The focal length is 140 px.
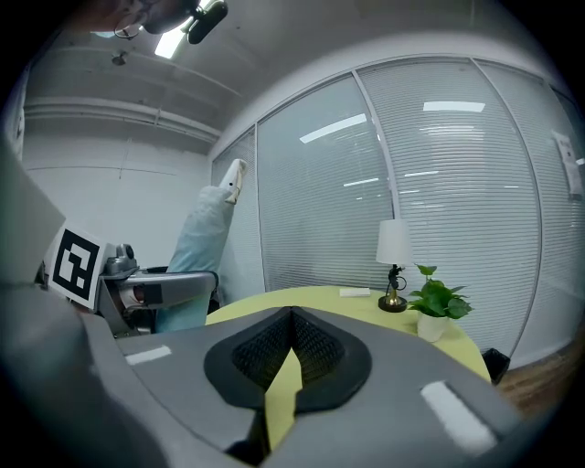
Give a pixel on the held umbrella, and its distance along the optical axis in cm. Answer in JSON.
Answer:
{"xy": [200, 256], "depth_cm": 15.0}

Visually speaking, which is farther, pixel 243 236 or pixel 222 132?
pixel 222 132

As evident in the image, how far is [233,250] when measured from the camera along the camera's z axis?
1.578 meters

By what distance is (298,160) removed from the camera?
1.015 m

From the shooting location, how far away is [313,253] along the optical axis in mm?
979

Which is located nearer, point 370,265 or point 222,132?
point 370,265

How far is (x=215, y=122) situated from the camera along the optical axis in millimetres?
1943

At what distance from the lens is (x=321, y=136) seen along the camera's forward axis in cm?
89.3

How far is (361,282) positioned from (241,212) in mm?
1309

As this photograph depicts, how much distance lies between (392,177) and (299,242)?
0.751 m

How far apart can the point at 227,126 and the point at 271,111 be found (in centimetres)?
103.3

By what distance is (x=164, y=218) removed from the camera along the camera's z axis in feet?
5.060

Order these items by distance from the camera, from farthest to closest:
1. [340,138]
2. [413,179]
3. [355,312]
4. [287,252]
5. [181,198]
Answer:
[181,198] > [287,252] > [340,138] > [413,179] > [355,312]

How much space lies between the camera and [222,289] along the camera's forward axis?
185.0 centimetres

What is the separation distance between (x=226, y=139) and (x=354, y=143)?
1.855 metres

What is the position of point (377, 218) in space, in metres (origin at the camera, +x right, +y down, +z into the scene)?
(0.493, -0.097, 0.726)

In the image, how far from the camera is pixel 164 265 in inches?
59.50

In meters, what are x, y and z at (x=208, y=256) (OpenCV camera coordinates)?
(-0.106, 0.026, 0.158)
